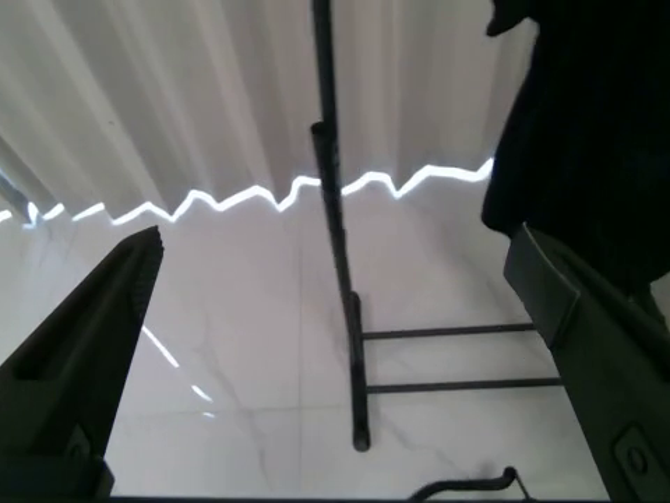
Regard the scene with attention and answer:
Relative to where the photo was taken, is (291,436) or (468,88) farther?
(468,88)

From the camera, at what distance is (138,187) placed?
147.0cm

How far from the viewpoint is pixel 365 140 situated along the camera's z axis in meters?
1.409

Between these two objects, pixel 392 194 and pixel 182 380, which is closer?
pixel 182 380

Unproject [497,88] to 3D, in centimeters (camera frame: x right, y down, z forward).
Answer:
(45.1, -45.4, 130.0)

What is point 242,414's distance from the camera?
3.551 ft

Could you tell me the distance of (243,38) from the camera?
110.3cm

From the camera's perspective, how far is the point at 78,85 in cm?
115.7

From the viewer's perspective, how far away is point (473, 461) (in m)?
1.007

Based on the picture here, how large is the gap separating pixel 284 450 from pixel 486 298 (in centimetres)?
64.9

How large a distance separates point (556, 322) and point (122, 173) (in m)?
1.483

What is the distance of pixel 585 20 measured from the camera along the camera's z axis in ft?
1.765

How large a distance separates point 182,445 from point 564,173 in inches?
38.10

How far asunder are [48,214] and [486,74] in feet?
4.856

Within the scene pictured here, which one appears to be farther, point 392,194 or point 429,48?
point 392,194

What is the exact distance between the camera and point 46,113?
1213 mm

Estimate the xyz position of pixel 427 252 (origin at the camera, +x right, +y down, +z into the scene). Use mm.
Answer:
(264, 3, 1333)

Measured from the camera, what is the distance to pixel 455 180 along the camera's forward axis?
57.71 inches

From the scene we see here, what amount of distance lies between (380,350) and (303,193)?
579 millimetres

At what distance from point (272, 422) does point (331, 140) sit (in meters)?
0.754

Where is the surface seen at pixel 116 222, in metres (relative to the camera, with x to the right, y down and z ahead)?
(-0.734, -0.096, 1.461)
